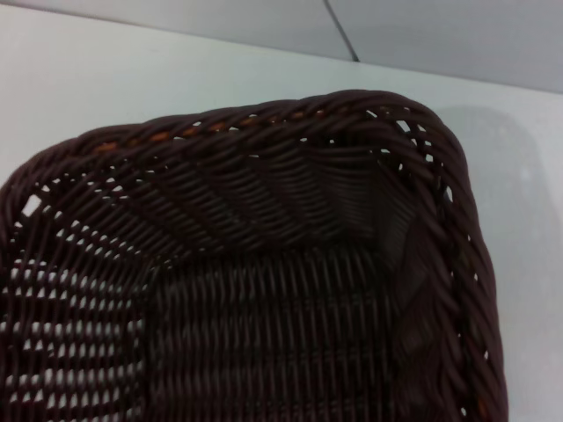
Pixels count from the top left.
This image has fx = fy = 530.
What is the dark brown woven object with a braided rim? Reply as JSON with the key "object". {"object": "basket"}
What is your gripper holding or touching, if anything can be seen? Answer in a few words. Nothing visible; no gripper in view
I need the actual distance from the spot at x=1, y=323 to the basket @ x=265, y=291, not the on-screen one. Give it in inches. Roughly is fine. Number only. 5
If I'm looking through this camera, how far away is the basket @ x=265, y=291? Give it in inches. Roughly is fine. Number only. 11
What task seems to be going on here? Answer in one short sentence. The task isn't clear, but you may be about to put something into the empty basket.
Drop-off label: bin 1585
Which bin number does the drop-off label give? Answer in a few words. Bin 1585
